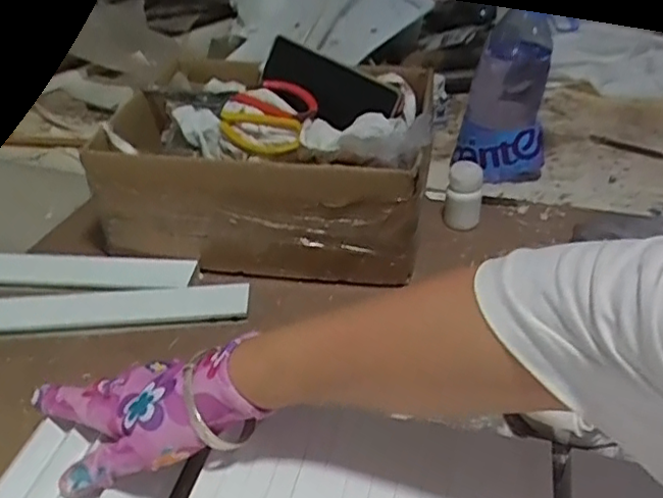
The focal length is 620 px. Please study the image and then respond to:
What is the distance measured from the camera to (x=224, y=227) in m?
0.60

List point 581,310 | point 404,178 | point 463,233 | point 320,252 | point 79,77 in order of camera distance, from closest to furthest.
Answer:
point 581,310 < point 404,178 < point 320,252 < point 463,233 < point 79,77

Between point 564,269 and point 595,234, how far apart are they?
41.5 centimetres

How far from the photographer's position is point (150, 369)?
45.1cm

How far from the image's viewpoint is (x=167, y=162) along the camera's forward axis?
0.56 meters

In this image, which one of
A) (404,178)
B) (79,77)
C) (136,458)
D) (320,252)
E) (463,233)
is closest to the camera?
(136,458)

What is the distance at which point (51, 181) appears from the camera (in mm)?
833

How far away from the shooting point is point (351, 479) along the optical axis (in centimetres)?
38.8

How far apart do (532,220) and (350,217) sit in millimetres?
244

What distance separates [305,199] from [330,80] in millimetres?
220

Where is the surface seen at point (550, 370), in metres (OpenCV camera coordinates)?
(0.099, 0.055, 0.284)

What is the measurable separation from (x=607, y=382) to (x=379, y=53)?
2.828ft

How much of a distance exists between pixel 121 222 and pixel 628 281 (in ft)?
1.61

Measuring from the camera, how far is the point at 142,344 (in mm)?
556

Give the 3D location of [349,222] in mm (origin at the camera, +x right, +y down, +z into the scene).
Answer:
(16, -23, 562)

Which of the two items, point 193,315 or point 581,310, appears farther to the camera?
point 193,315

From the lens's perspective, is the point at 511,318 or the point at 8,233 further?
the point at 8,233

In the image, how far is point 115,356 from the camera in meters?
0.55

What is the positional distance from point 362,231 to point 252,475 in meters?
0.25

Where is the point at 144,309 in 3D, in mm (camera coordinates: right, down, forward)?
(-174, 57, 581)

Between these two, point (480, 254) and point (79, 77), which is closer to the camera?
point (480, 254)

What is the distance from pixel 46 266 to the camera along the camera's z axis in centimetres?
64.4

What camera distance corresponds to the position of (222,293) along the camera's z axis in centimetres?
58.1
